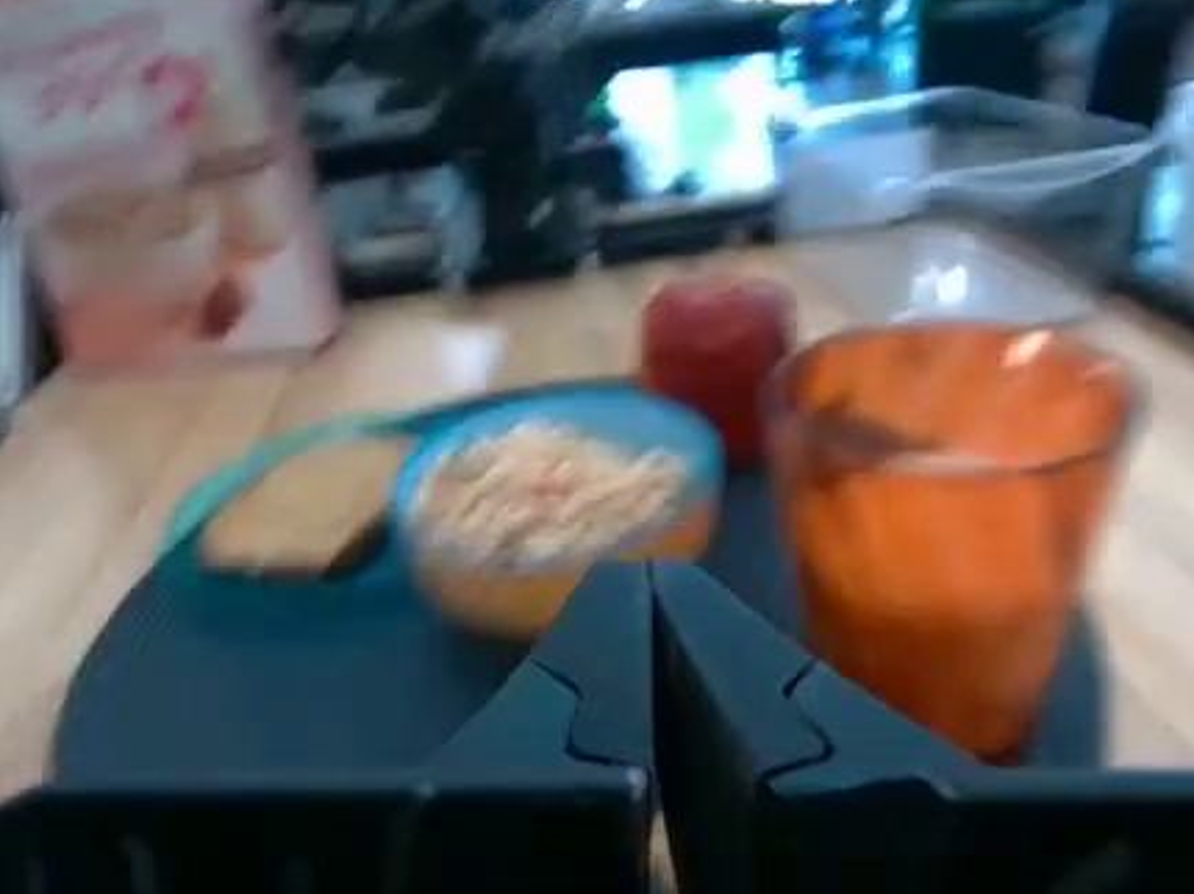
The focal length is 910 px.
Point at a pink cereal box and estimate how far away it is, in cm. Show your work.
Pixel: (134, 106)
Opposite edges: (7, 189), (292, 104)
Apparent span = √((292 − 7)² + (189 − 104)²) = 297 px
True span ≈ 20.5 cm
Depth = focal length × true span / apparent span = 910 × 20.5 / 297 = 62.8 cm
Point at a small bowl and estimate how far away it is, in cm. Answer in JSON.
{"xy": [503, 601], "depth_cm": 30.0}
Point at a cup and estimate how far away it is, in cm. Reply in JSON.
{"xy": [948, 426], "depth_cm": 26.6}
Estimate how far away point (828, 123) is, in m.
0.659
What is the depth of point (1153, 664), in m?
0.291
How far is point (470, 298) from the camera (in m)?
0.692
